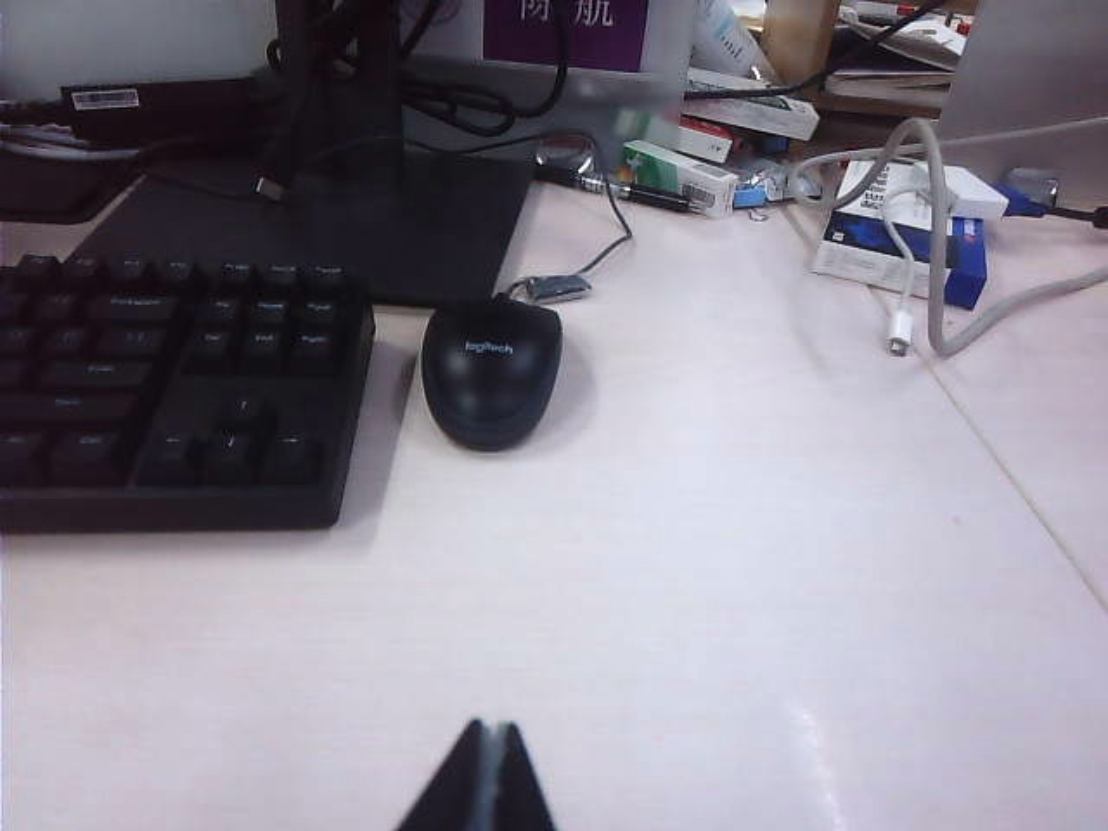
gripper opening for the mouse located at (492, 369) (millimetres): 60
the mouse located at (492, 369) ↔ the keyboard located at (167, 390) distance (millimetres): 124
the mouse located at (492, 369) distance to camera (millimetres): 326
